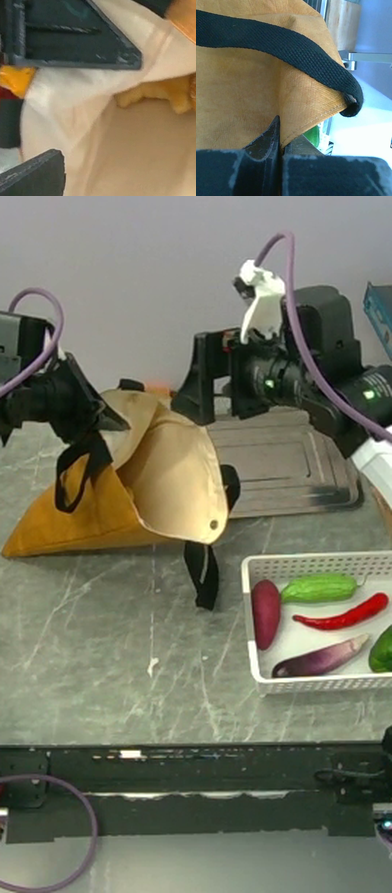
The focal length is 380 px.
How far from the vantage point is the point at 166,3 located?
216 millimetres

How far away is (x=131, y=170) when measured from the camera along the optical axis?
16.05 inches

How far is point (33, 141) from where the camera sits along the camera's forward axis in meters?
0.269

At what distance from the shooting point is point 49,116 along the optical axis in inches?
10.56

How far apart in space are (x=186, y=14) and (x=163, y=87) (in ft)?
0.955

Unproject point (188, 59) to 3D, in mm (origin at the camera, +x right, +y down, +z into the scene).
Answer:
(69, -29, 280)

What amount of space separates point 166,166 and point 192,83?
0.119 m

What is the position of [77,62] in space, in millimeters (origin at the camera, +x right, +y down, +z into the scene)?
(-11, -22, 248)

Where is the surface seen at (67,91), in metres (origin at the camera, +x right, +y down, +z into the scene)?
(-0.019, -0.004, 0.266)

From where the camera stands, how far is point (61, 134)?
0.941ft

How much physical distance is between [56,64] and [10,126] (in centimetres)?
5.1

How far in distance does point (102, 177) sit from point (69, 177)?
7.9 centimetres

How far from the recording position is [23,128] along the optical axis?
26.1 cm

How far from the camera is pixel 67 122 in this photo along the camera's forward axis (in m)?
0.288

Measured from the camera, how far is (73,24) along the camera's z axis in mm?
251

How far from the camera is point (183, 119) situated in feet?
1.565
